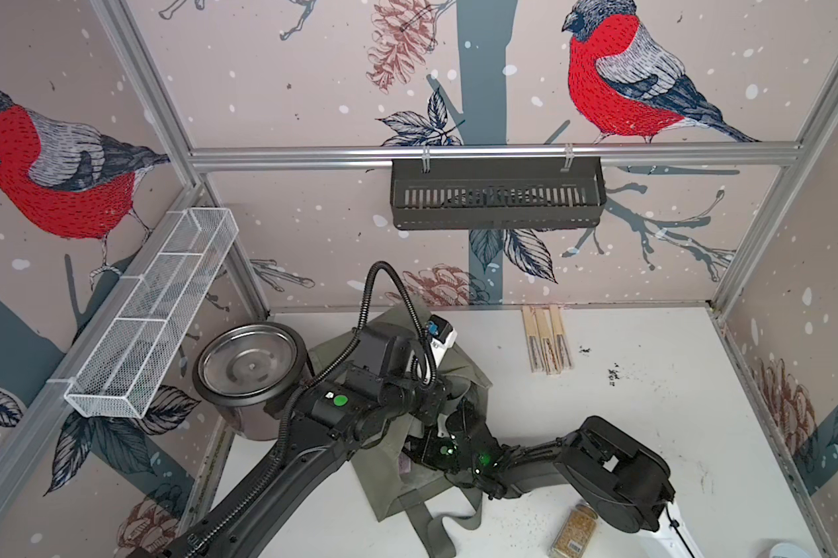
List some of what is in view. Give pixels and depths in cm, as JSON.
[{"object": "white wire mesh basket", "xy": [170, 285], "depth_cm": 84.5}]
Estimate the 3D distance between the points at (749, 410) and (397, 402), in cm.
81.6
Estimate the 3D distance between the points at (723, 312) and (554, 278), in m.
0.457
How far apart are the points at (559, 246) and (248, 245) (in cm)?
73.5
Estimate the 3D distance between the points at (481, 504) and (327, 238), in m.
0.692
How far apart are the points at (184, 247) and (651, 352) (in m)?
1.018
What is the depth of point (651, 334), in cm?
117.9
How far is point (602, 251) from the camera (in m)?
1.162
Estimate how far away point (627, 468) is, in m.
0.612
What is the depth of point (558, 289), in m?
1.240
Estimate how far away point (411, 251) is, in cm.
114.8
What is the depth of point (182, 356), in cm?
96.3
